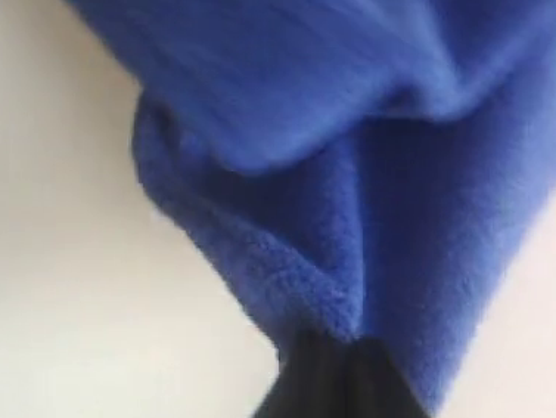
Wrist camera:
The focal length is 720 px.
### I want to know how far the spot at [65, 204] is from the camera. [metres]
0.169 m

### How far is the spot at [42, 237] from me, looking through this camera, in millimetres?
171 mm

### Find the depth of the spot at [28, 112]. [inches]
6.4 in

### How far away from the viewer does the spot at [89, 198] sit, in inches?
6.6 in

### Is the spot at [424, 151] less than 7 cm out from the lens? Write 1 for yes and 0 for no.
0

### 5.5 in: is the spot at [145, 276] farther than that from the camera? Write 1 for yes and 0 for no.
1

